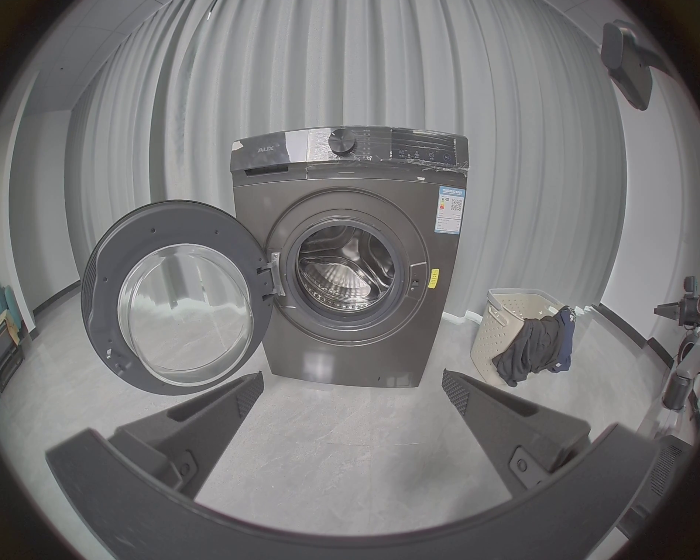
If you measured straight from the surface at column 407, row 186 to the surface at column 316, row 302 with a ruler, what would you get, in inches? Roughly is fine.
17 inches or so.
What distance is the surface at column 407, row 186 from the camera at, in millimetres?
Estimated at 398 millimetres.
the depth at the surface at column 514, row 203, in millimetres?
It's about 885 millimetres away.
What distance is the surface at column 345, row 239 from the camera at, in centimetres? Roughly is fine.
74 centimetres from the camera.
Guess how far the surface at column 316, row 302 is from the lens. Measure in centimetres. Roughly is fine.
I'd estimate 62 centimetres.
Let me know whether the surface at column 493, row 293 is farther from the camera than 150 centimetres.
no
